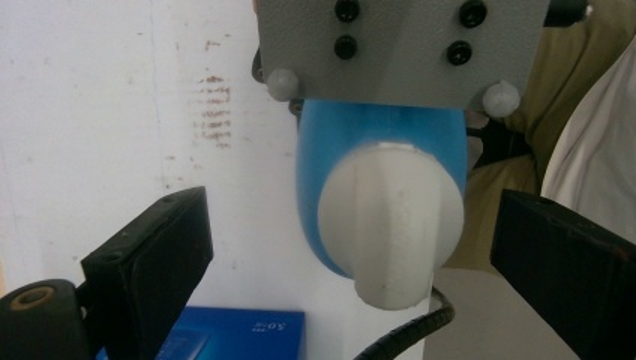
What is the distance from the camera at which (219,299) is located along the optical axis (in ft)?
1.244

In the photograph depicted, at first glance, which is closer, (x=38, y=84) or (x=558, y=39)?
(x=38, y=84)

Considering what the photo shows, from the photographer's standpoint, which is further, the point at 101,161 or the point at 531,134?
the point at 531,134

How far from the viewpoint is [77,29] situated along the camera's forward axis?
0.324 metres

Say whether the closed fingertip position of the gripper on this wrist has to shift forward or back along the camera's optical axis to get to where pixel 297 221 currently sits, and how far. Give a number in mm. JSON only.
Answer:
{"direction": "forward", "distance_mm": 241}

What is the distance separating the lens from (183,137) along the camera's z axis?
1.120ft

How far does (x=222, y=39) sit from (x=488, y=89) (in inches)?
12.05

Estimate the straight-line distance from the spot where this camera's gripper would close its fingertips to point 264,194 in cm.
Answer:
24.6

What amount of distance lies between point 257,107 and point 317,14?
0.906 ft

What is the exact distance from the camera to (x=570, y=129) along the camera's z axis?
1.304 ft

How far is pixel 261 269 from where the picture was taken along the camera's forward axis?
36.9cm

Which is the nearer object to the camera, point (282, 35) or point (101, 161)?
point (282, 35)

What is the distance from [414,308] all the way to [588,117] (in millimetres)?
308

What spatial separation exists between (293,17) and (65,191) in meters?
0.403

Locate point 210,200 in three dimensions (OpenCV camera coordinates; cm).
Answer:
(-11.7, 2.1, 35.5)

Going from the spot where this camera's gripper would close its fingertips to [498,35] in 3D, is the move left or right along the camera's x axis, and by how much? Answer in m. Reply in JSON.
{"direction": "right", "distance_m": 0.030}

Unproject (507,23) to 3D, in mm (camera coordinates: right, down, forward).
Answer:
(40, -34, 69)

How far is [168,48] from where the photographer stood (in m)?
0.324

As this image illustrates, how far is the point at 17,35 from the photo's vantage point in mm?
329

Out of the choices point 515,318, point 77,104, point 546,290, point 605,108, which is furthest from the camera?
point 515,318

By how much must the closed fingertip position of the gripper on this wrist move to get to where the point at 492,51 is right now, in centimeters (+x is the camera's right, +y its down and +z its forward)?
(2.9, -3.6, -4.2)

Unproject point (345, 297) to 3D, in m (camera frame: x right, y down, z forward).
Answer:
(0.031, 0.134, 0.371)

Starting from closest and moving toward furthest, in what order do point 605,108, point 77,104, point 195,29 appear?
point 195,29 → point 77,104 → point 605,108

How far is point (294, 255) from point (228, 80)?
0.199 metres

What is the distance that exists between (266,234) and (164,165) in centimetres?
13.3

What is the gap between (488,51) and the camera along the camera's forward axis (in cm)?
7.1

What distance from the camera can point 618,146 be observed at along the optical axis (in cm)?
35.0
